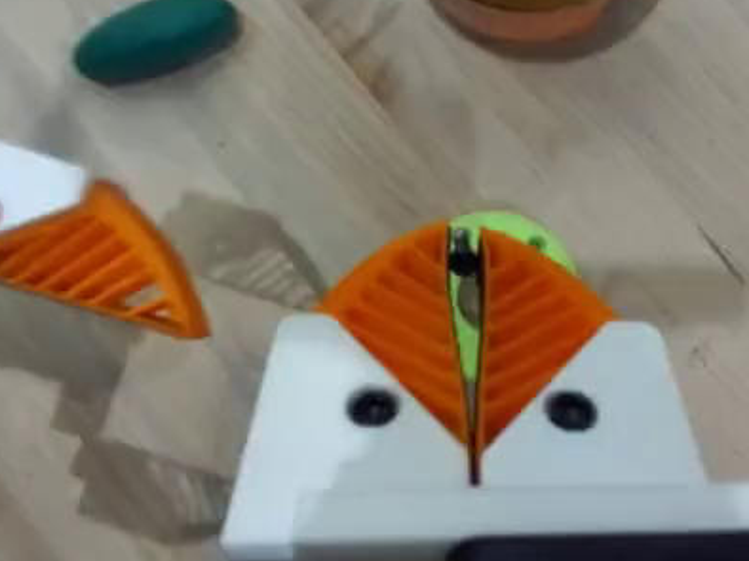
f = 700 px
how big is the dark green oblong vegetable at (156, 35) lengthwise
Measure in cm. 9.0
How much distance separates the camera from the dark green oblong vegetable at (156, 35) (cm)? 35.8
